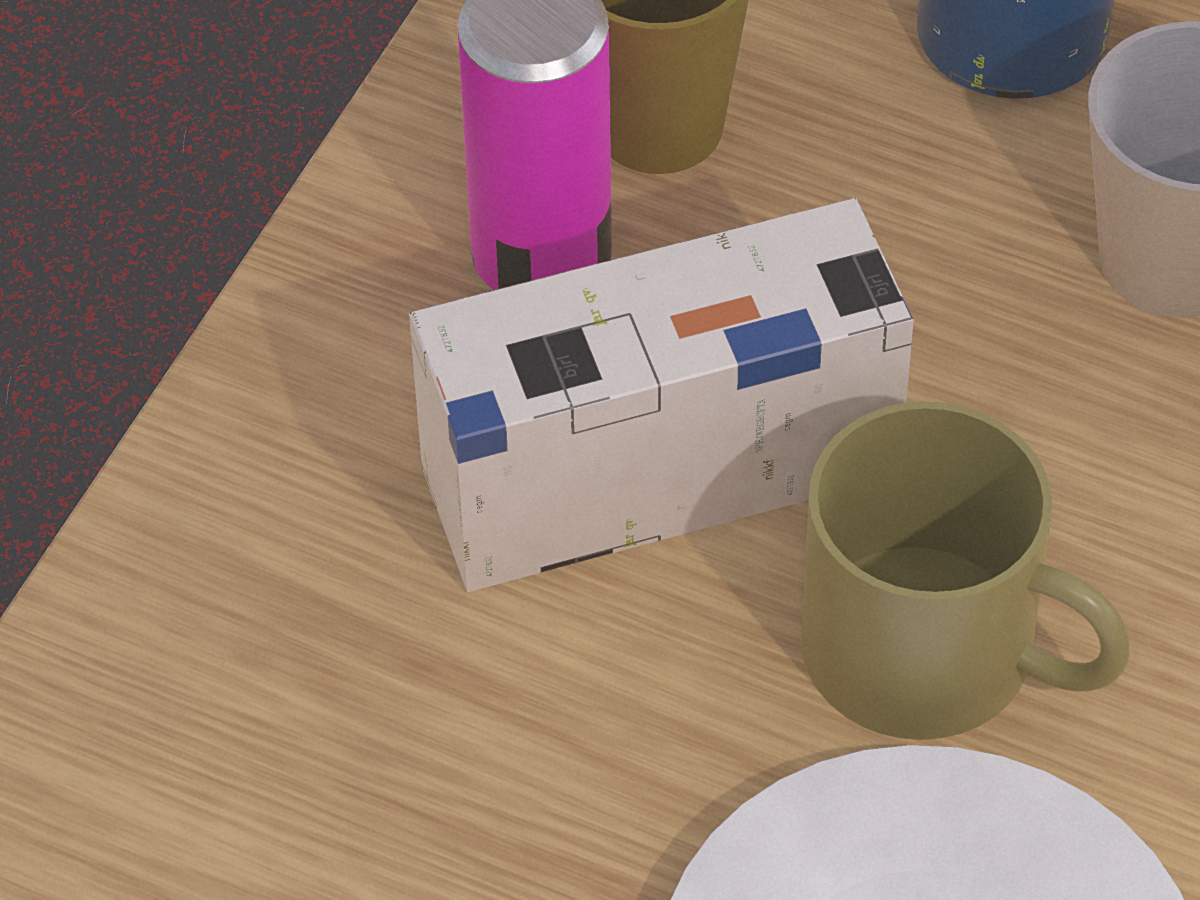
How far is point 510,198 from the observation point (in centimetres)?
139.3

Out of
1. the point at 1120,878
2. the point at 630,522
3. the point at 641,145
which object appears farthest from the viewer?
the point at 641,145

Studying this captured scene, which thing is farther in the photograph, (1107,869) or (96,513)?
(96,513)

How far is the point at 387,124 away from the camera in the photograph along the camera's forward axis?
4.921 ft

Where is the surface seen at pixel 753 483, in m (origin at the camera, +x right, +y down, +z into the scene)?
(0.055, 0.012, 1.371)

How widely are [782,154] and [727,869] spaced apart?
328 mm

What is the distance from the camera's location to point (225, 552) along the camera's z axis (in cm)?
138.1

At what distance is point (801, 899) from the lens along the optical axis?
50.67 inches

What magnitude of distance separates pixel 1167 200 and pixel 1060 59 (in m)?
0.129

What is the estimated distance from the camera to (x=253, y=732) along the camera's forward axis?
1336mm

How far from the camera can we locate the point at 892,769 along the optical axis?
4.273 ft

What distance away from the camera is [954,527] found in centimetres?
135.9

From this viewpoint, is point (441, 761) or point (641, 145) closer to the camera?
point (441, 761)

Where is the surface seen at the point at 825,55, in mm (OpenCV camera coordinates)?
(89, -156, 1518)

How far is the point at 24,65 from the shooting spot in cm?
269.3

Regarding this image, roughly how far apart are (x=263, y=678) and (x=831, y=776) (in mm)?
204

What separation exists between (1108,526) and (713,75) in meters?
0.225
